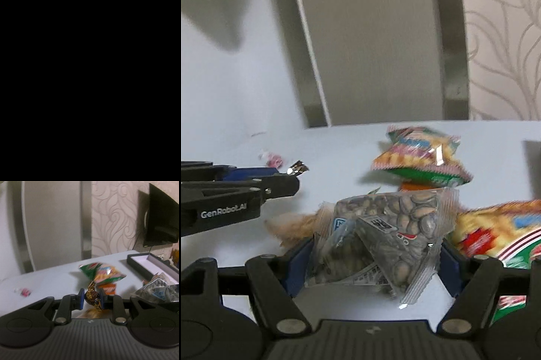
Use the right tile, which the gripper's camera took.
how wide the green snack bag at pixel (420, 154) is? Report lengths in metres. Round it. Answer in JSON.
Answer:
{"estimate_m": 0.10}
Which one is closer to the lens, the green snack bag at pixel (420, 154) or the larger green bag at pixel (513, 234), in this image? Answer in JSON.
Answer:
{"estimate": "larger green bag"}
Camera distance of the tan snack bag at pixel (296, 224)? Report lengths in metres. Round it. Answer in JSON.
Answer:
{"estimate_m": 0.28}
